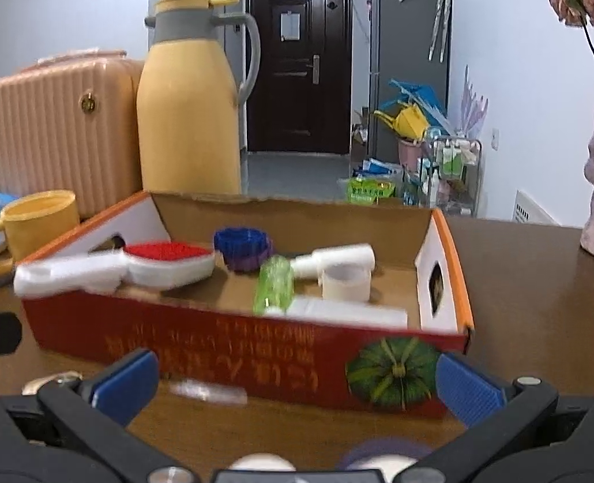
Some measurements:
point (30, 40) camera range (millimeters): 2530
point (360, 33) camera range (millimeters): 4114
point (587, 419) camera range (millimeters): 63
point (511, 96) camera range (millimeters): 1487
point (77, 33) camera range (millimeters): 2480
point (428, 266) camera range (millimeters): 386
